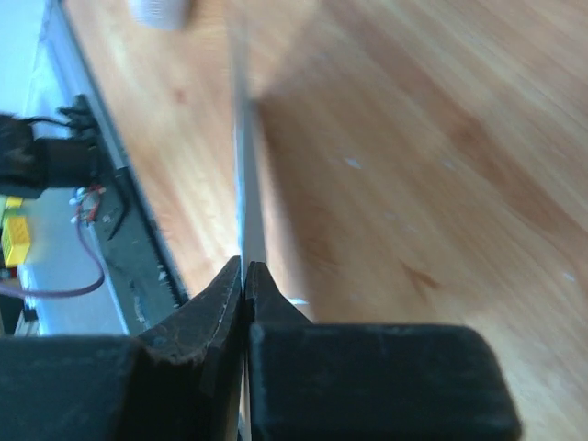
Determine whether the surface at 282,165 is positioned at a distance of less than 40 centimeters from the camera. Yes or no?
Yes
is the surface at 404,62 nearer to camera compared to the surface at 128,309
Yes or no?
Yes
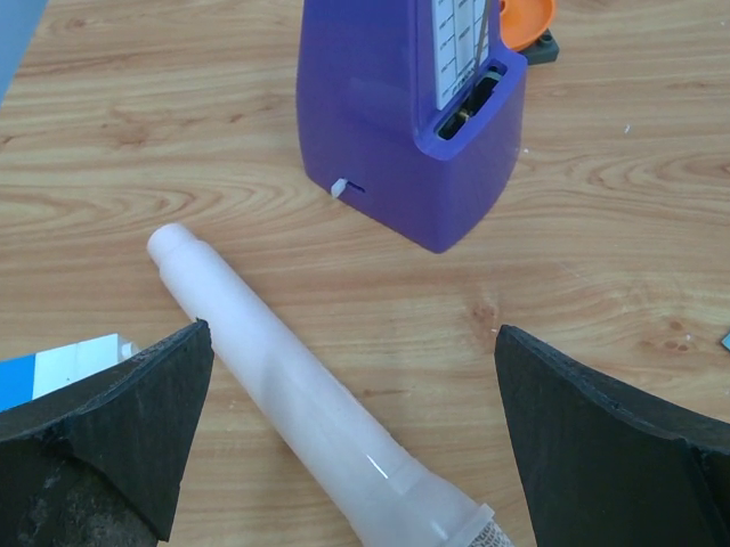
Determine whether the surface at 181,378 is positioned at a distance of less than 20 centimeters from the camera. Yes or no?
Yes
is the surface at 616,220 nearer to camera compared to the surface at 532,482
Yes or no?
No
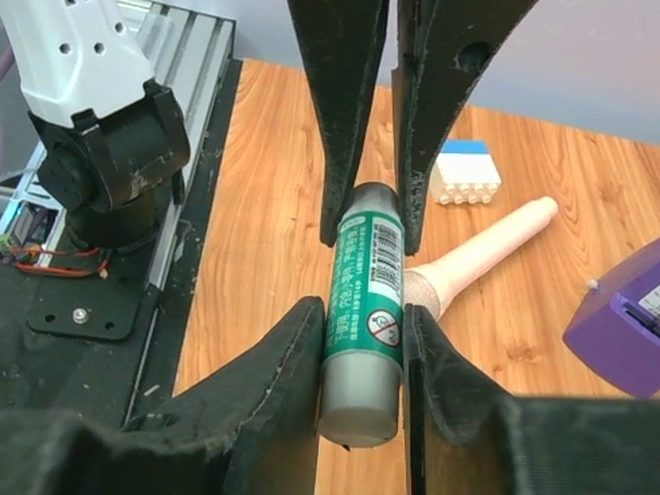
Determine whether the surface at 566,26 is positioned at a distance of less than 30 centimeters from the camera. Yes or no?
No
is the surface at 354,238 nearer to camera compared to the surface at 194,183
Yes or no?
Yes
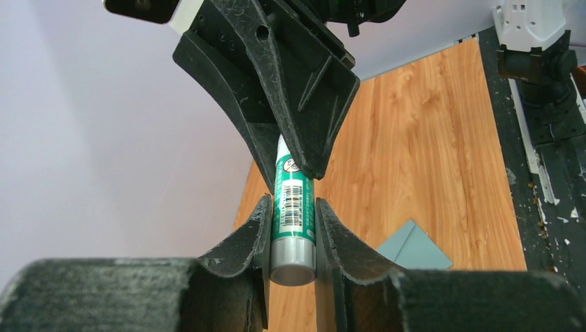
Determine whether the surface at 336,42 is positioned at a distance of less than 14 centimeters from the camera. Yes or no?
No
is the surface at 524,215 nearer to camera compared to the surface at 117,154
Yes or no?
Yes
